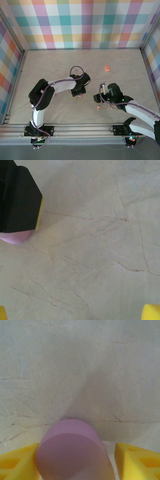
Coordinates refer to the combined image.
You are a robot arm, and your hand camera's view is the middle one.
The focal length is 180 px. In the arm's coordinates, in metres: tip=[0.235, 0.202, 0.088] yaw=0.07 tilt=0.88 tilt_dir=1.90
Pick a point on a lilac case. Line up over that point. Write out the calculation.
Lilac case: pixel (13, 237)
Spot straight below the gripper: (98, 315)
Gap right in the picture ≈ -0.088 m
Gap up in the picture ≈ 0.084 m
Picture right, in the arm's axes = (cos(yaw), sin(yaw)) = (cos(0.07), sin(0.07)) = (0.998, 0.070)
Picture up, in the arm's axes = (-sin(yaw), cos(yaw)) = (-0.070, 0.998)
Move = gap right · picture right + gap up · picture up = -0.088 · (0.998, 0.070) + 0.084 · (-0.070, 0.998) = (-0.094, 0.078) m
Goal = tip + move = (0.235, 0.202) + (-0.094, 0.078) = (0.141, 0.280) m
Distance to move = √((-0.094)² + 0.078²) = 0.122 m
Already lined up (within 0.02 m)? 0.122 ≥ 0.02, so no
